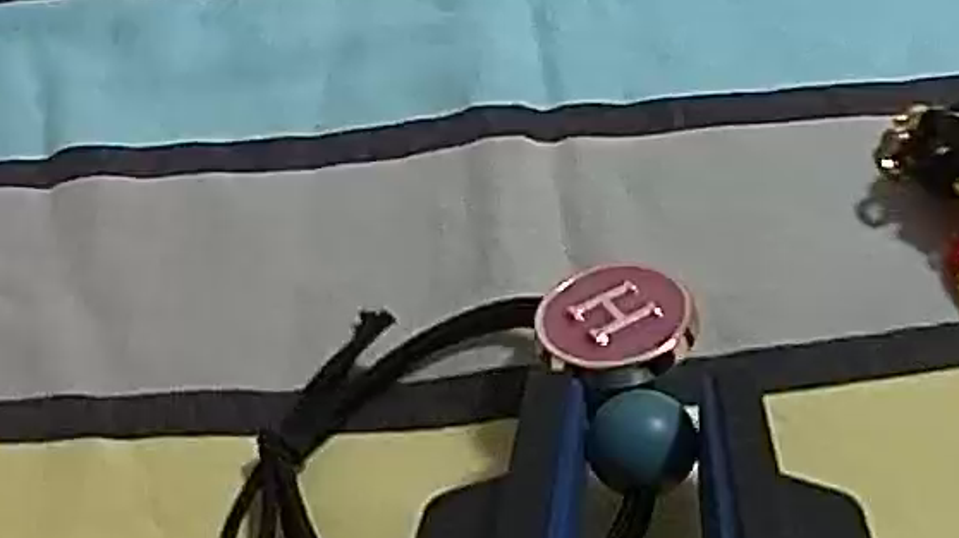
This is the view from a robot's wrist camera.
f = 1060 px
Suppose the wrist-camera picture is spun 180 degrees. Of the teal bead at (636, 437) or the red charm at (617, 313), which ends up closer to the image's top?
the teal bead
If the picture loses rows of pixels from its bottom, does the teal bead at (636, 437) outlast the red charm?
no
